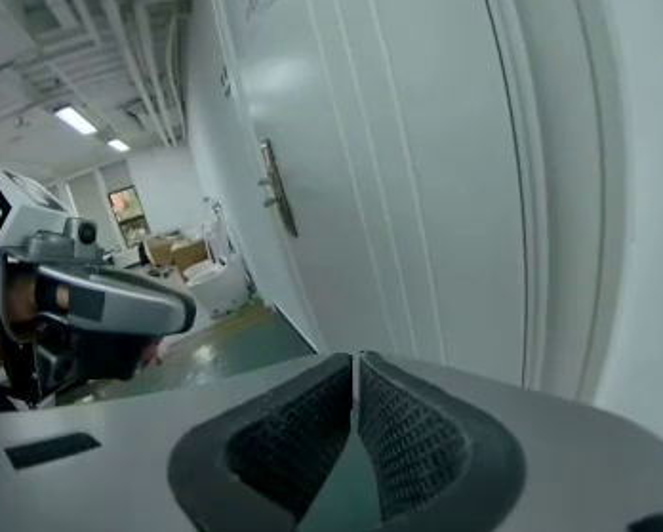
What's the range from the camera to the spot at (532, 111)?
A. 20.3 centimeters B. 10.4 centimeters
A. 20.3 centimeters
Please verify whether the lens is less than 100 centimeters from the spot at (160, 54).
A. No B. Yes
A. No
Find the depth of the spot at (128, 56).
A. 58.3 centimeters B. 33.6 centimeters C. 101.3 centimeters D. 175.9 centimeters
D. 175.9 centimeters
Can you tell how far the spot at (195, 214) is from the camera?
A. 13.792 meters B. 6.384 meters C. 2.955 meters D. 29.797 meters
B. 6.384 meters
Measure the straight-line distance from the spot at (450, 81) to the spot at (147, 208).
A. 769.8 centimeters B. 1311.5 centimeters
A. 769.8 centimeters
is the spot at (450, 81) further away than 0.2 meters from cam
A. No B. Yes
B. Yes
